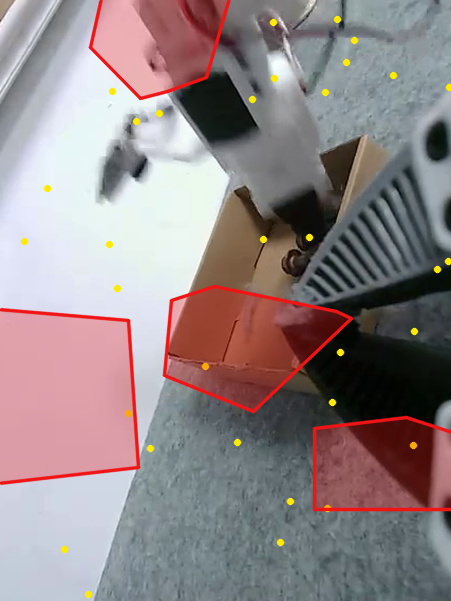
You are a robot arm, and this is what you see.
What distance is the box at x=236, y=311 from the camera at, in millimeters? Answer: 402
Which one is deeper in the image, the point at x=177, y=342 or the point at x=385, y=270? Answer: point at x=177, y=342
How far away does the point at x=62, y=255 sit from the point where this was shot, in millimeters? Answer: 436
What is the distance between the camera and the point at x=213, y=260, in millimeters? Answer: 396
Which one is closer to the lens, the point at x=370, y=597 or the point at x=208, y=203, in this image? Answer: point at x=370, y=597
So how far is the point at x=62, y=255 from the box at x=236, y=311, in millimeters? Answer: 169
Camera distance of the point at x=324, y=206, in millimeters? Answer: 324
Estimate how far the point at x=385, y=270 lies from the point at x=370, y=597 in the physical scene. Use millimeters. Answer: 188
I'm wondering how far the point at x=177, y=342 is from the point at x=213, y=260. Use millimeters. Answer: 77
